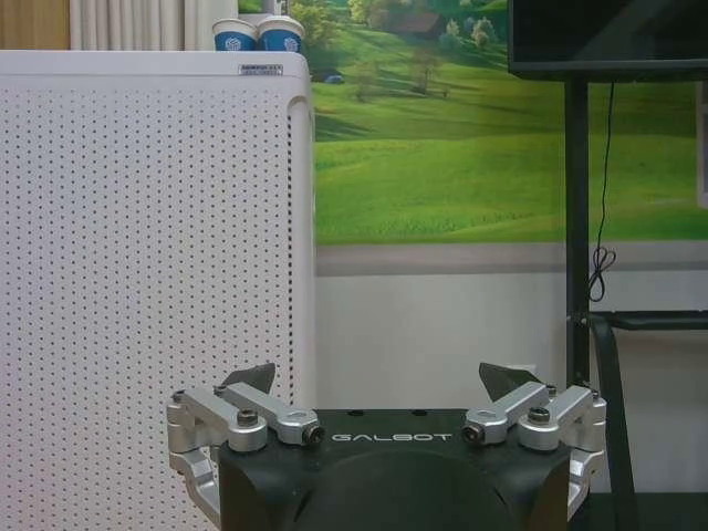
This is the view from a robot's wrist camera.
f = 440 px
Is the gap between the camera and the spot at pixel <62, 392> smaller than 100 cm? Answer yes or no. Yes
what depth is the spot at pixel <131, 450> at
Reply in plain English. Close to 69.3 cm.
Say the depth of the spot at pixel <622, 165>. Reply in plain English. Looks like 121.6 cm.
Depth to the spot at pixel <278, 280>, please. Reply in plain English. About 70.0 cm from the camera.
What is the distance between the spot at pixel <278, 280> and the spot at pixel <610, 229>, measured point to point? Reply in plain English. roughly 99.7 cm
